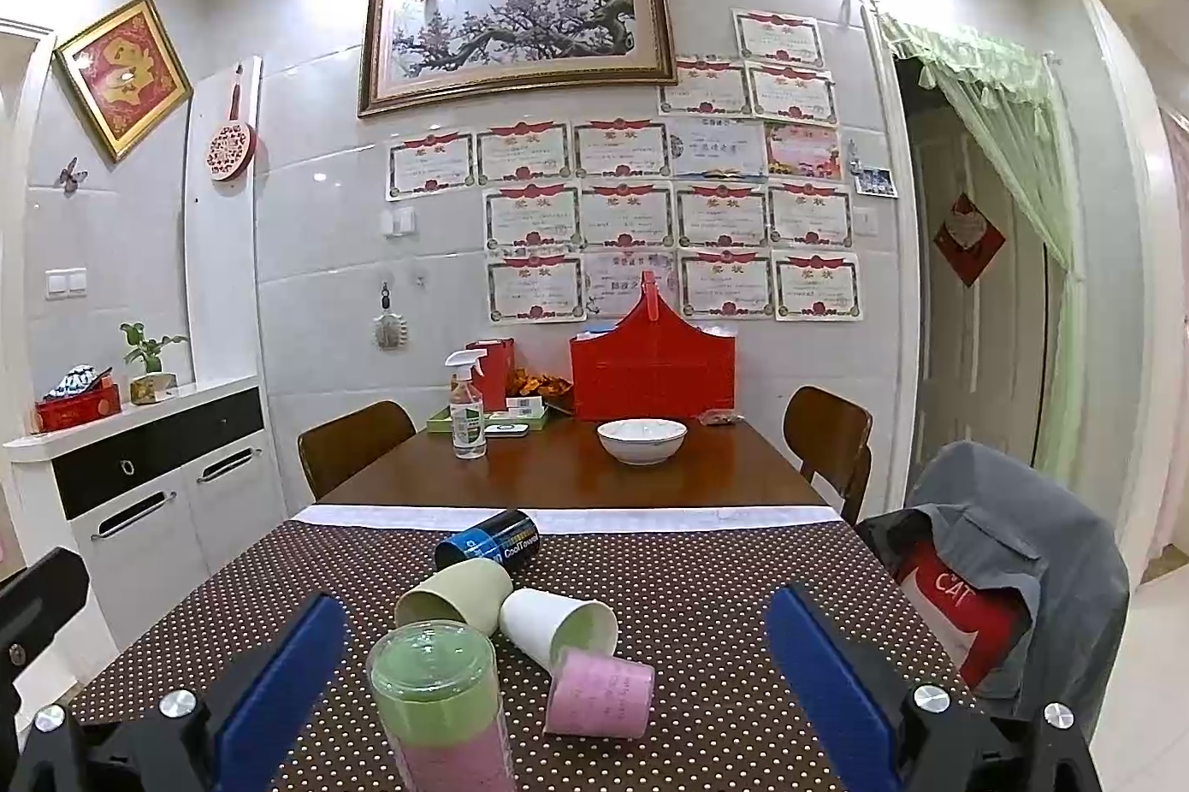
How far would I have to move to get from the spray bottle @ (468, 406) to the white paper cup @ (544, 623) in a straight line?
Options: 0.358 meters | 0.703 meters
0.703 meters
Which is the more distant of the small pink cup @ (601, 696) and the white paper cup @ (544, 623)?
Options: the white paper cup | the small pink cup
the white paper cup
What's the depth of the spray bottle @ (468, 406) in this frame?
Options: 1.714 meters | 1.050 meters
1.050 meters
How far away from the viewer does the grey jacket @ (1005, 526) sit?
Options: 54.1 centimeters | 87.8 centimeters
54.1 centimeters
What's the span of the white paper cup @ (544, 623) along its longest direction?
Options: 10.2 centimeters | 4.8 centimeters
10.2 centimeters
